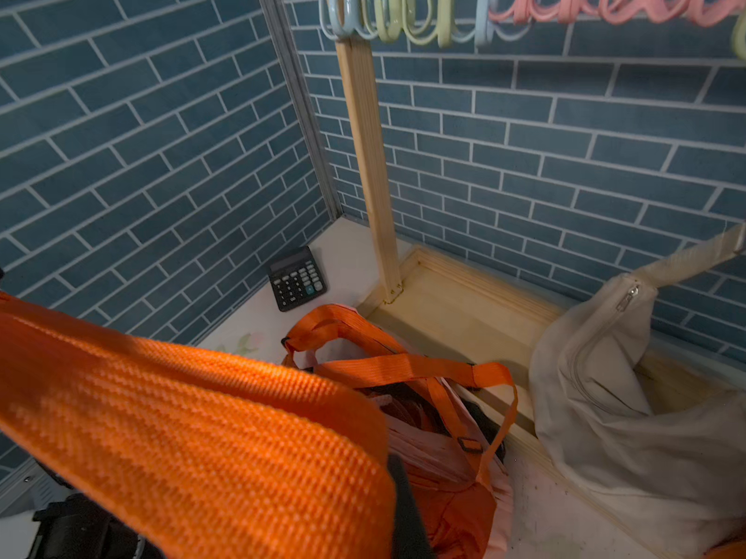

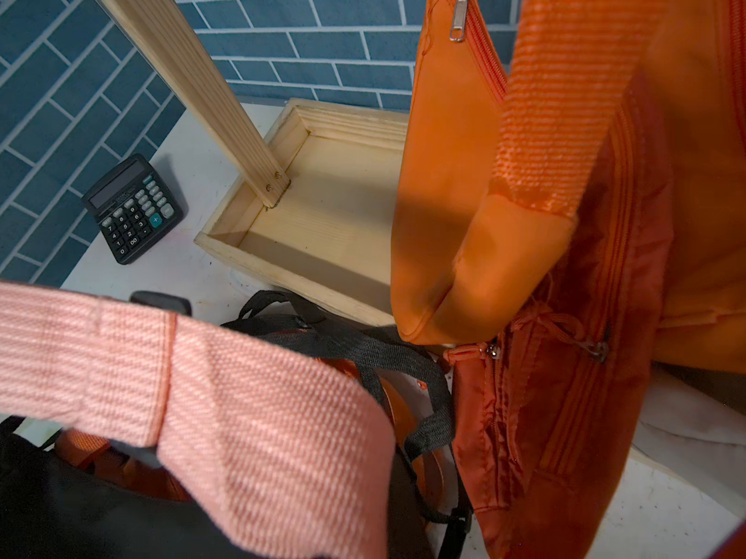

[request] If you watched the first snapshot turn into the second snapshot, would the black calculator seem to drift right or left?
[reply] left
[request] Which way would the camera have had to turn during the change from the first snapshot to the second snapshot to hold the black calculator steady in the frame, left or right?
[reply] left
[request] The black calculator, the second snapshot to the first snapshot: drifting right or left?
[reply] right
